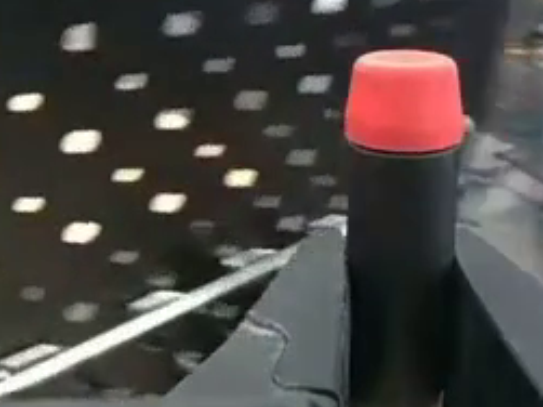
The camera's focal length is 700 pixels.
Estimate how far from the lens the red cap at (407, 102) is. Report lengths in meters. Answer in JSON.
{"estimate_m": 0.080}
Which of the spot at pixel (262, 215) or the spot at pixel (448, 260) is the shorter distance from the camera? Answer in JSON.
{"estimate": "spot at pixel (448, 260)"}
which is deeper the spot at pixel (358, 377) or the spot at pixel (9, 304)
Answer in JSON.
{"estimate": "spot at pixel (9, 304)"}
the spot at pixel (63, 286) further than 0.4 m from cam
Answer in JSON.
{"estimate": false}
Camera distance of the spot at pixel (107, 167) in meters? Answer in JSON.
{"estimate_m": 0.171}
